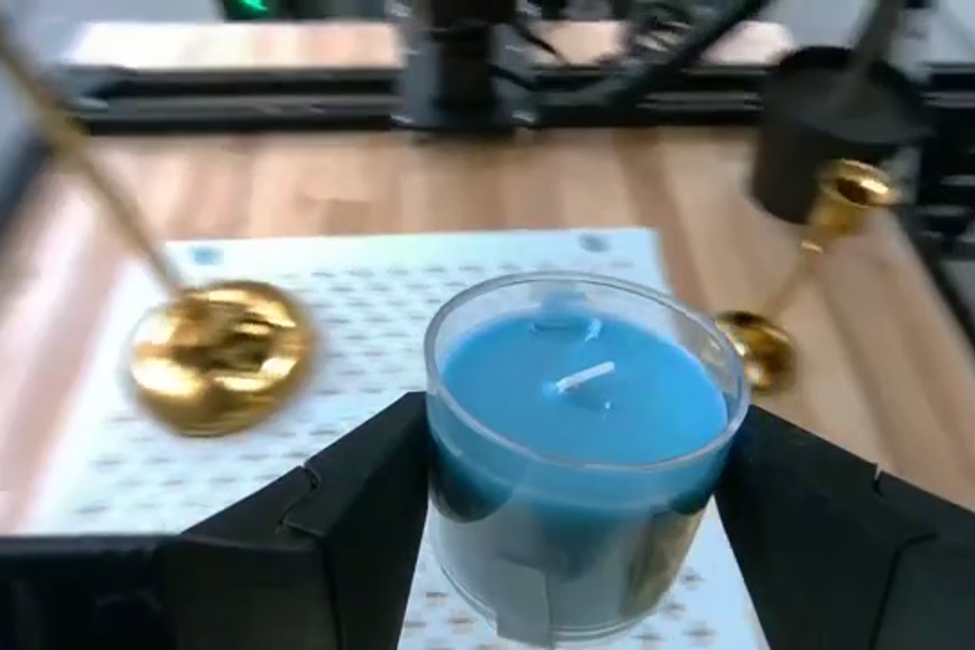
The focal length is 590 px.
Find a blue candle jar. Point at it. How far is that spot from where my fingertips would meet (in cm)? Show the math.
Where the fingertips would meet: pixel (571, 432), depth ≈ 11.0 cm
Blue candle jar: pixel (591, 390), depth ≈ 9.6 cm
Ahead = object depth - fingertip depth = 9.6 - 11.0 = -1.4 cm
Right of the fingertips ≈ 0.2 cm
Down from the fingertips ≈ -0.9 cm
Total distance = √(ahead² + right² + down²) = √((-1.4)² + 0.2² + (-0.9)²) = 1.7 cm
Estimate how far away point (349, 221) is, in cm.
47.5
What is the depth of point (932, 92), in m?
0.63
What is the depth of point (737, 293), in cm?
44.8
